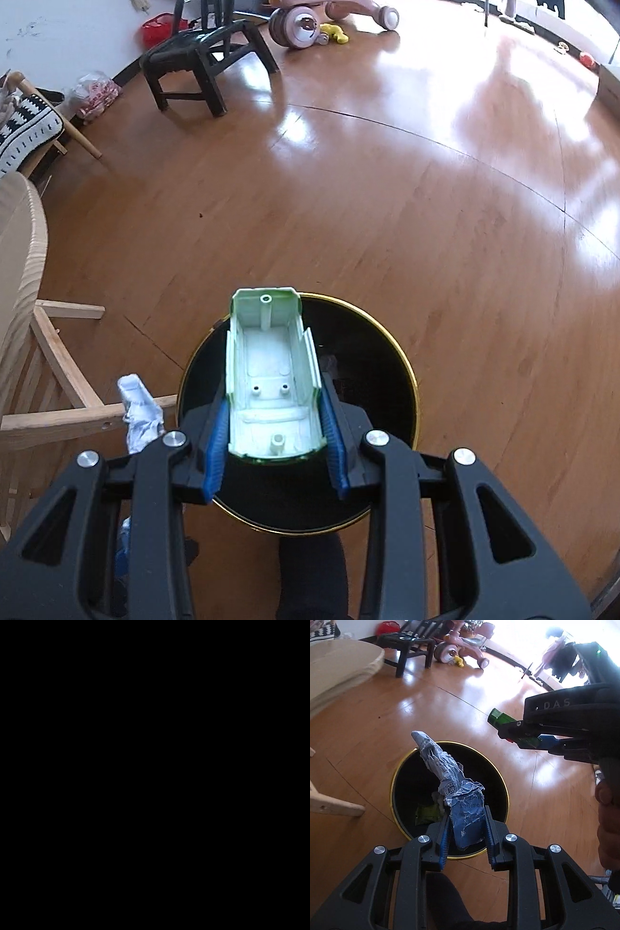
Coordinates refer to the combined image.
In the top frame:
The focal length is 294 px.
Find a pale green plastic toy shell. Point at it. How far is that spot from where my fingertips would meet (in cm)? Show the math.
Where the fingertips would meet: at (277, 393), depth ≈ 12.9 cm
Pale green plastic toy shell: at (269, 376), depth ≈ 12.1 cm
Forward = object depth - fingertip depth = 12.1 - 12.9 = -0.8 cm
Right of the fingertips ≈ -0.3 cm
Down from the fingertips ≈ -1.0 cm
Distance = √(forward² + right² + down²) = √((-0.8)² + (-0.3)² + (-1.0)²) = 1.3 cm
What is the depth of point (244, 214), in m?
0.66
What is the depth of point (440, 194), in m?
0.55
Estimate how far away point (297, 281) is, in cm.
57.9
